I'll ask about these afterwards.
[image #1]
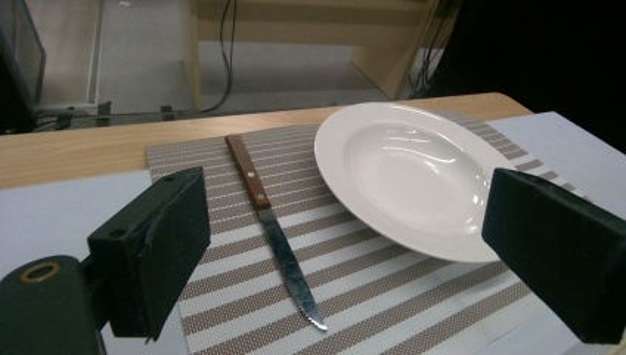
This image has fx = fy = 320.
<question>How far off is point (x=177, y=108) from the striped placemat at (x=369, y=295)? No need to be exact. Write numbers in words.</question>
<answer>one thousand four hundred eighty-six millimetres</answer>
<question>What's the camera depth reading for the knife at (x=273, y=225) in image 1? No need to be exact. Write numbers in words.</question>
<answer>two hundred fifty-nine millimetres</answer>
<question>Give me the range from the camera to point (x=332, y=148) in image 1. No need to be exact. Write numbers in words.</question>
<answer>three hundred three millimetres</answer>
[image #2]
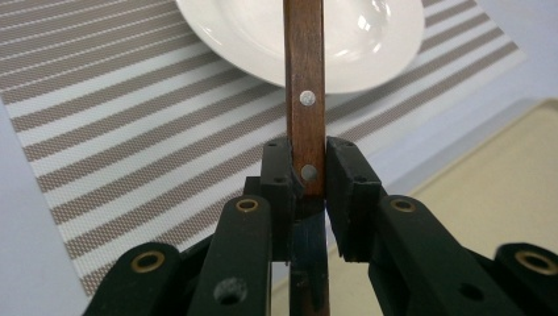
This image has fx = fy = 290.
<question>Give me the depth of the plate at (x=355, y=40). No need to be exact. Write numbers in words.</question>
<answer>two hundred fifty-two millimetres</answer>
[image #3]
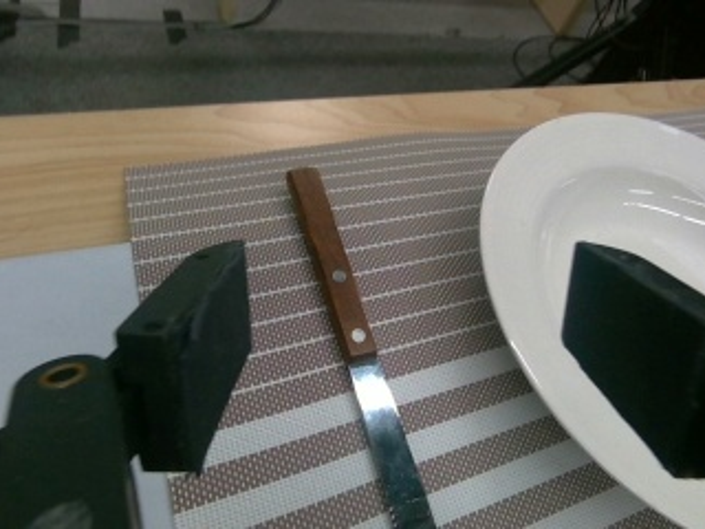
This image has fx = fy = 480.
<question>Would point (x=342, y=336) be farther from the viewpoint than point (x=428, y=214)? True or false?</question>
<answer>false</answer>
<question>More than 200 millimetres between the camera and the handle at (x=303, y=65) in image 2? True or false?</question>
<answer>false</answer>
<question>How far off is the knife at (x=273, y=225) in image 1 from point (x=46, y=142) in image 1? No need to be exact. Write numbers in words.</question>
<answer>two hundred forty-nine millimetres</answer>
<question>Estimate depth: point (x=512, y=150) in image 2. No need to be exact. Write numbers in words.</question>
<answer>two hundred fifty-six millimetres</answer>
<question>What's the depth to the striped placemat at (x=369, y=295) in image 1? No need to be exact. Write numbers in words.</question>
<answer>two hundred thirty-four millimetres</answer>
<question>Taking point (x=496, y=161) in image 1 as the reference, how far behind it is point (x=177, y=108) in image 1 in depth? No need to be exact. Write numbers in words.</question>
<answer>one thousand one hundred fifty-five millimetres</answer>
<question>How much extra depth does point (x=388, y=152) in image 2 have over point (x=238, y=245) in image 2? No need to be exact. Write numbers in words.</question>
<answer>one hundred seventy-three millimetres</answer>
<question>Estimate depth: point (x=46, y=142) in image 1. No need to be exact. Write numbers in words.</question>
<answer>three hundred fourteen millimetres</answer>
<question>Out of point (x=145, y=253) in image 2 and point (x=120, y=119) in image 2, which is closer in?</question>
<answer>point (x=145, y=253) in image 2</answer>
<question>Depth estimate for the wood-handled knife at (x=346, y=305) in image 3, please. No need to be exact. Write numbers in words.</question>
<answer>two hundred one millimetres</answer>
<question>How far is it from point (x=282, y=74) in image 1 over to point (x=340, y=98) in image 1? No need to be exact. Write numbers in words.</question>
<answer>three hundred ninety-five millimetres</answer>
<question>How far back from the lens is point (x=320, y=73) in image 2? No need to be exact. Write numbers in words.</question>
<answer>one hundred millimetres</answer>
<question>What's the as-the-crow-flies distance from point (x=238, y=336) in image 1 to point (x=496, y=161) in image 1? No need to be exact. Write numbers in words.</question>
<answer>three hundred three millimetres</answer>
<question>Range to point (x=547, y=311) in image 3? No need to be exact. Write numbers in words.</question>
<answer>two hundred one millimetres</answer>
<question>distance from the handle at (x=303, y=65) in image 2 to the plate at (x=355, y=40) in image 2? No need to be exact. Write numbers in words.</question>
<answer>one hundred eighty millimetres</answer>
